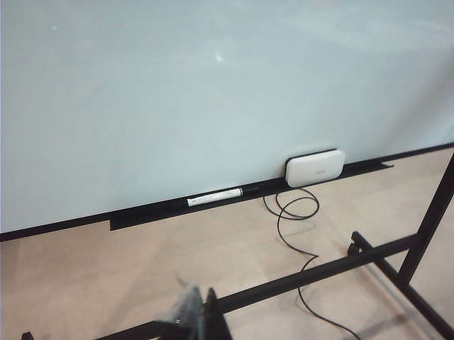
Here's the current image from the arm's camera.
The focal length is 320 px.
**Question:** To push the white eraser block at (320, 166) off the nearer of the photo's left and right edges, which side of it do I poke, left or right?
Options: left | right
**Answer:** left

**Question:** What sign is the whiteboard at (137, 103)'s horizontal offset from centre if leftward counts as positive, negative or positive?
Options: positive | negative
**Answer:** positive

